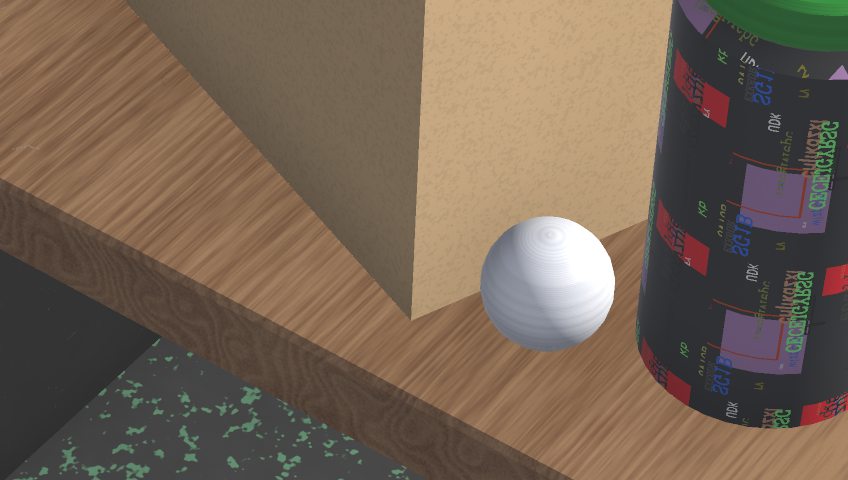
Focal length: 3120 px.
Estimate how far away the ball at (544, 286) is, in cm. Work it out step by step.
True size ≈ 3.7 cm
Opposite edges: (500, 331), (594, 237)
Size in the image = √((594 − 500)² + (331 − 237)²) = 133 px
Distance = focal length × true size ÷ size in the image = 3120 × 3.7 ÷ 133 = 86.8 cm
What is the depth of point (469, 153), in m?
0.859
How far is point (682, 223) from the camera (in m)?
0.824
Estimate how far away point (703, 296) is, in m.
0.832
